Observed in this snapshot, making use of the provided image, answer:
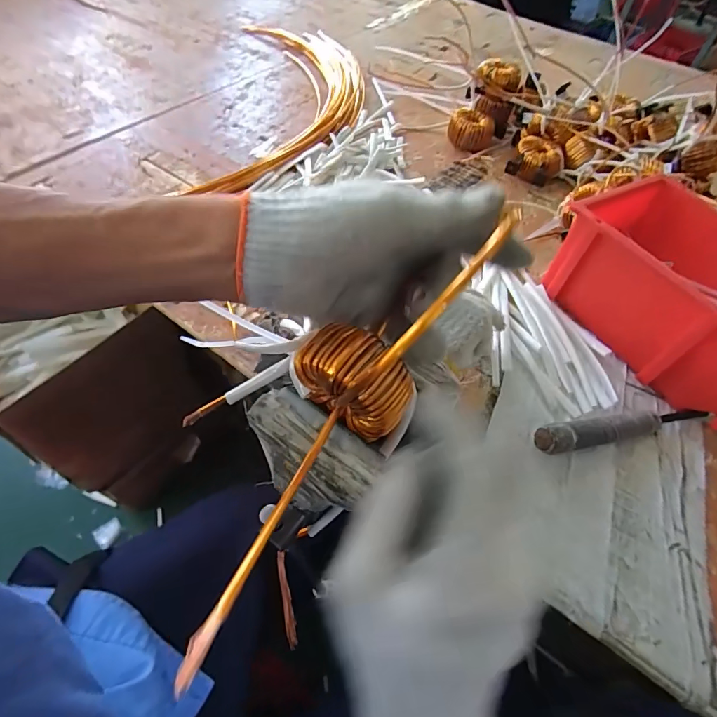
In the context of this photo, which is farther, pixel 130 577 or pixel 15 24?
pixel 15 24

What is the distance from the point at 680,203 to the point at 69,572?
2.632 ft

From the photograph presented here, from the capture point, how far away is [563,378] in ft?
1.471

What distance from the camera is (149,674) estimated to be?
1.170 ft

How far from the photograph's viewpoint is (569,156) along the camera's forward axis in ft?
2.150

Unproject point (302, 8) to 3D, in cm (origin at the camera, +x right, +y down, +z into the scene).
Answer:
(-14.5, -91.1, 109.2)

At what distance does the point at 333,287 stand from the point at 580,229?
340 millimetres

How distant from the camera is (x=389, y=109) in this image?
2.583 ft

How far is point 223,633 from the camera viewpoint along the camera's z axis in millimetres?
459

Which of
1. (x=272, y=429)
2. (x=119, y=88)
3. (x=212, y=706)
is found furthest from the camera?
(x=119, y=88)

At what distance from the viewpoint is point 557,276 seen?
506 millimetres

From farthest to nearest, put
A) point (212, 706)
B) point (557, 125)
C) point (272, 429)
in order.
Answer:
point (557, 125) > point (212, 706) > point (272, 429)

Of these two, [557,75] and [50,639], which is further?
[557,75]

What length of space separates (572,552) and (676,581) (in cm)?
8.4

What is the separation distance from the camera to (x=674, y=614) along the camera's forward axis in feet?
1.086

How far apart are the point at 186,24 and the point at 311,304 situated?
1090 millimetres

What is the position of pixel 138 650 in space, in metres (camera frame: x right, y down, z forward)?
(-0.197, 0.262, 0.377)

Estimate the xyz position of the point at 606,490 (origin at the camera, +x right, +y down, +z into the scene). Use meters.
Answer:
(0.229, 0.122, 0.388)

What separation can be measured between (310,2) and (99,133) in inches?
30.48

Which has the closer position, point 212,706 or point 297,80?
point 212,706

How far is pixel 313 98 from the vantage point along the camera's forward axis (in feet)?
2.581

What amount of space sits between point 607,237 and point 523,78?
1.443 feet

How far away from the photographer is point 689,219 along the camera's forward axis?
51.4 centimetres
